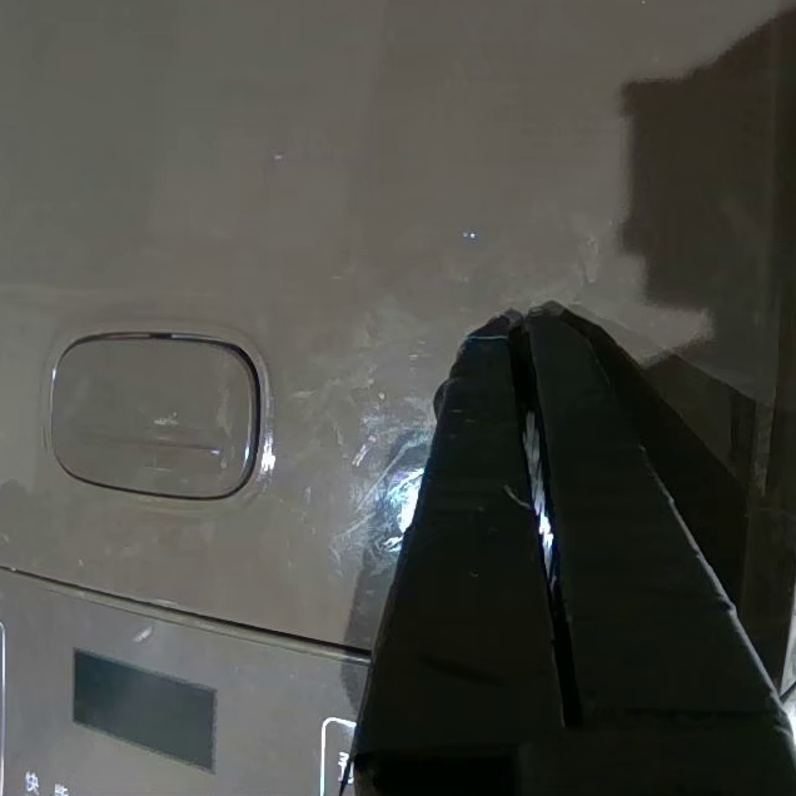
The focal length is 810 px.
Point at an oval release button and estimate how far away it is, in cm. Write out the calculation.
Position in the image: (154, 393)
Edges: (149, 493), (159, 335)
Size in the image = √((159 − 149)² + (493 − 335)²) = 158 px
Actual size ≈ 3.4 cm
Depth = focal length × actual size / size in the image = 810 × 3.4 / 158 = 17.4 cm
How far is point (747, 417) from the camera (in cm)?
12.0
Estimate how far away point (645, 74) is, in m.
0.130
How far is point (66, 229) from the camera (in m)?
0.193
